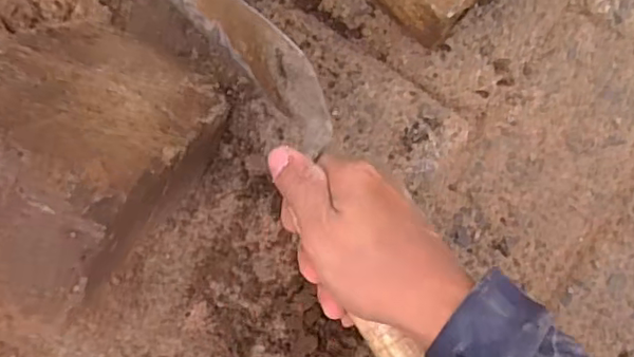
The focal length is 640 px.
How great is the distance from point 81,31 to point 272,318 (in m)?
0.23

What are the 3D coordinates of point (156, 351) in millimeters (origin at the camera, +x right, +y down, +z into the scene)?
(-116, 126, 478)

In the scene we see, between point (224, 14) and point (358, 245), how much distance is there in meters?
0.15

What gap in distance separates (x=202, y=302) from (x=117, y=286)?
61 millimetres

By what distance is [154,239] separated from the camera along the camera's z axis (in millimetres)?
467

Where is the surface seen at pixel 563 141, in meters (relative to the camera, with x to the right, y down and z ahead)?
(0.174, -0.026, 0.437)

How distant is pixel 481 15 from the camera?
1.425 feet

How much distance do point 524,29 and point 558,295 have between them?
0.625ft

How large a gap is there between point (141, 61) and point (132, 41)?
0.03 m

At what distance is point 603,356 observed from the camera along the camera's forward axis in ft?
1.46

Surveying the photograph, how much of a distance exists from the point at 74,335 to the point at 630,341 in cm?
40.0

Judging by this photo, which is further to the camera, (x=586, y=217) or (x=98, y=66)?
(x=586, y=217)

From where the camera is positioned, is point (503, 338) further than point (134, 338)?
No

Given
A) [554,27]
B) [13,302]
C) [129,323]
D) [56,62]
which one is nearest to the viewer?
[13,302]

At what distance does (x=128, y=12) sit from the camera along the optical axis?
1.479 ft

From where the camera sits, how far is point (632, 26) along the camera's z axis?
0.42 m

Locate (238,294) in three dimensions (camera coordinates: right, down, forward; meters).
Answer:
(-0.056, 0.083, 0.466)

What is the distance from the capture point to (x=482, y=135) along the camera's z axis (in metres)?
0.44

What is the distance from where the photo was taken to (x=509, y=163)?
442 millimetres

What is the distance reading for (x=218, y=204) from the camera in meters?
0.46

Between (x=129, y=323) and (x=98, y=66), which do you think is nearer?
(x=98, y=66)

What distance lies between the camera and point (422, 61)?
441 millimetres

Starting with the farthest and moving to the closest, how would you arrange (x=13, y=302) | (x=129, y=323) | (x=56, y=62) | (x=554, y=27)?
(x=129, y=323) → (x=554, y=27) → (x=56, y=62) → (x=13, y=302)
